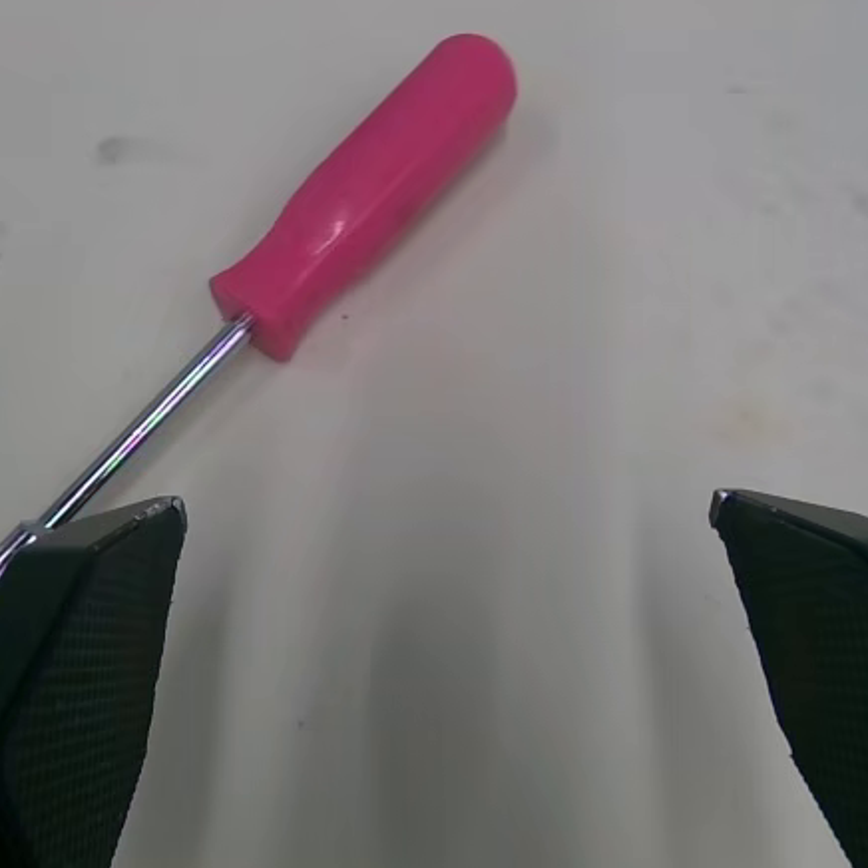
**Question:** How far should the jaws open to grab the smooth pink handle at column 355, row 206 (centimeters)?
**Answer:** 2.2

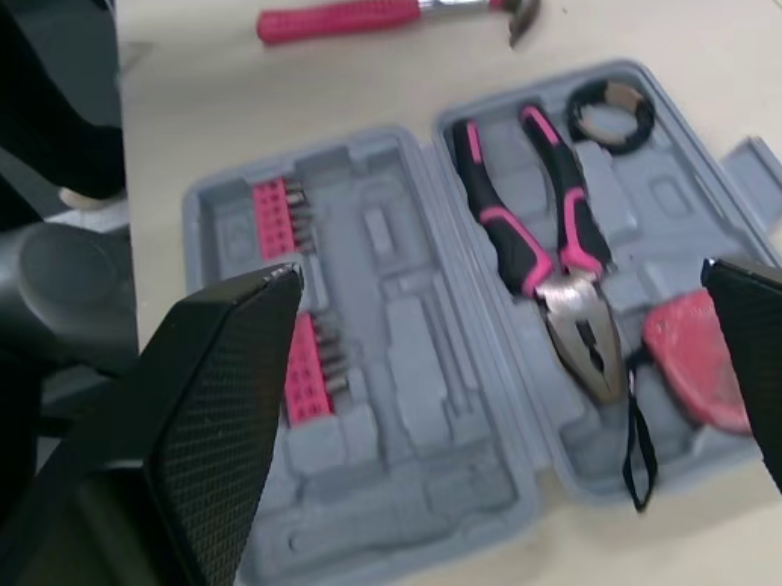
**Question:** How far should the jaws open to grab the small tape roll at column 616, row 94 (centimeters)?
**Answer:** 4.5

